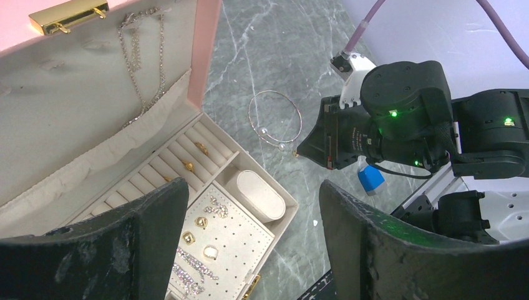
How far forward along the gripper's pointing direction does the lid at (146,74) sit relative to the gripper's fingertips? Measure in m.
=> Ignoring sideways offset, the lid at (146,74) is ahead of the fingertips along the gripper's pointing direction by 0.109m.
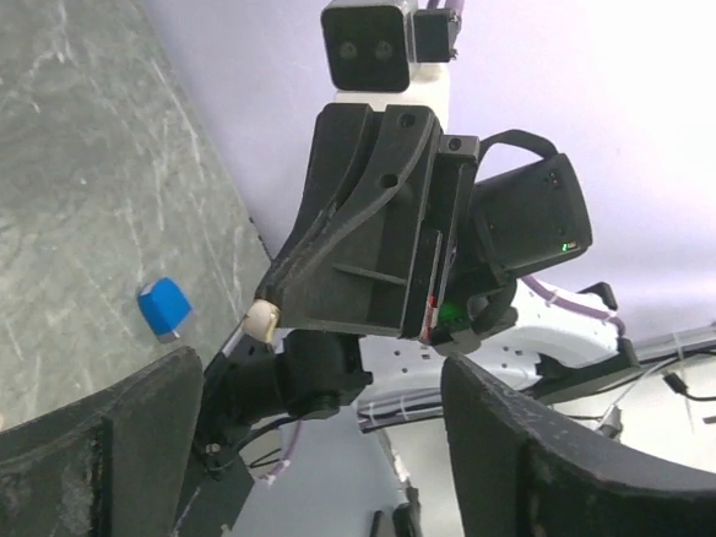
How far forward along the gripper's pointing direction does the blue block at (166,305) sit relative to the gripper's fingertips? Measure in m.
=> Ignoring sideways offset, the blue block at (166,305) is ahead of the fingertips along the gripper's pointing direction by 0.214m.
